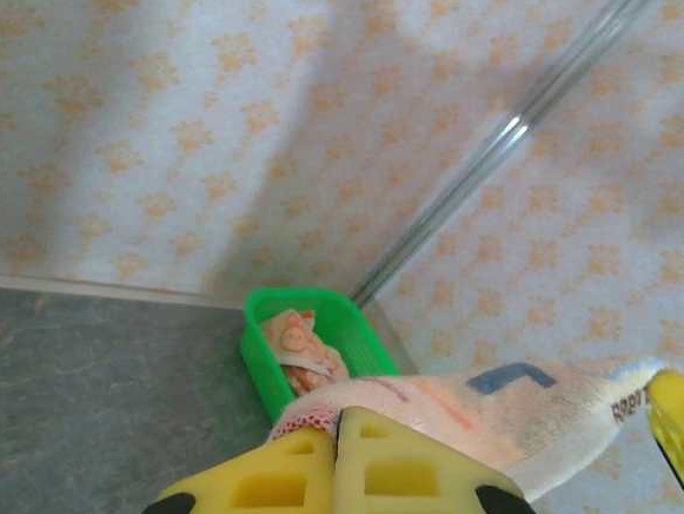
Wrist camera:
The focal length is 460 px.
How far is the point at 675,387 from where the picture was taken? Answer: I'd estimate 223 millimetres.
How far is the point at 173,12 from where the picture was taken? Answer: I'd estimate 491 millimetres.
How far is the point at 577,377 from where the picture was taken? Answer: I'd estimate 210 millimetres.
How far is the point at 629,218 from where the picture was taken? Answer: I'd estimate 673 millimetres.
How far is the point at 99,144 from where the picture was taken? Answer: I'd estimate 562 millimetres.
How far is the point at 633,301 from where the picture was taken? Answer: I'd estimate 654 millimetres.
